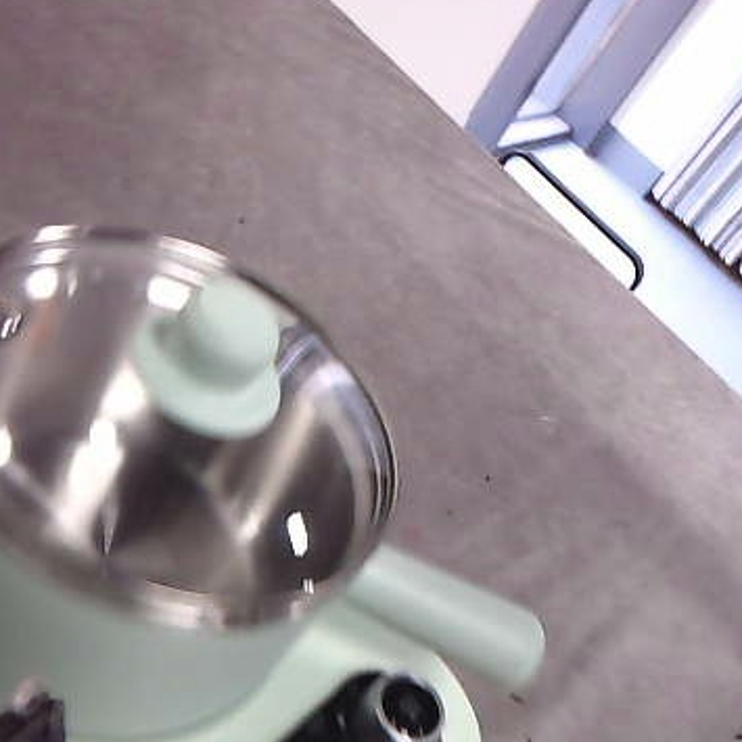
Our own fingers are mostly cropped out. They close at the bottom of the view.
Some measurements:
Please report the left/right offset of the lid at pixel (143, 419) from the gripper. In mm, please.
left by 83
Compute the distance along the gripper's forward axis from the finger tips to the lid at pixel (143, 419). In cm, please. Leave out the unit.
17.3
